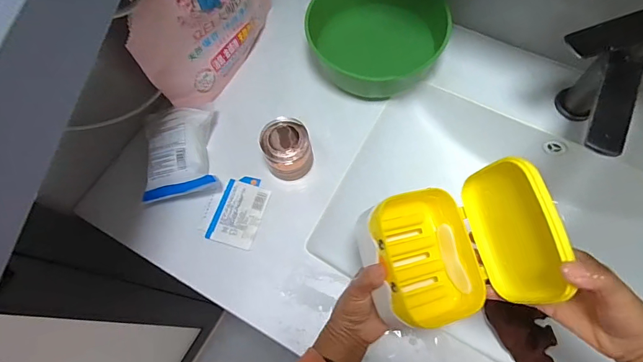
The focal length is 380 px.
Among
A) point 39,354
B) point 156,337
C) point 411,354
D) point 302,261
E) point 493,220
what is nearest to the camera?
point 493,220

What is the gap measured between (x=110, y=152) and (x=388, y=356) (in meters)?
0.462

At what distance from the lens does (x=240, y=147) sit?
54.6 cm

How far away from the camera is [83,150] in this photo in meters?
0.510

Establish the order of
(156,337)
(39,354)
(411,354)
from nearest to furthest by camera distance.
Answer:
1. (411,354)
2. (39,354)
3. (156,337)

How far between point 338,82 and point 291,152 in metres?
0.148

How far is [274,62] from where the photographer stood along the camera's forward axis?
0.589 m

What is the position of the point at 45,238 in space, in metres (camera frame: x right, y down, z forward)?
(-0.353, 0.074, 0.501)

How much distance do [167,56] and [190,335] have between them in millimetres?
1003

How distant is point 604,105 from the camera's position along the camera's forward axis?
40.2cm

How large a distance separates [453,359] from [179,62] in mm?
497

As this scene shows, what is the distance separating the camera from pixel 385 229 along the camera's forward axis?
42.5 cm

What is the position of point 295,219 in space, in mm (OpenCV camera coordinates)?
(-34, 52, 513)

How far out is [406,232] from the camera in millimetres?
425

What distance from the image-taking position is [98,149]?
0.535 m

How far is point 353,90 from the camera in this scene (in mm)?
563

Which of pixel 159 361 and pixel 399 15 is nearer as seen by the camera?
pixel 399 15

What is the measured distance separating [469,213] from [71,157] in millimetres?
482

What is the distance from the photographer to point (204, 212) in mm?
511

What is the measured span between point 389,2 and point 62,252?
0.585m

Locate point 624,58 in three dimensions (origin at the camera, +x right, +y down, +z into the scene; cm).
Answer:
(33.9, -13.7, 41.8)

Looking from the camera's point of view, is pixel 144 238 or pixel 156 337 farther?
pixel 156 337

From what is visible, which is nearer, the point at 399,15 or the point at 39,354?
the point at 399,15
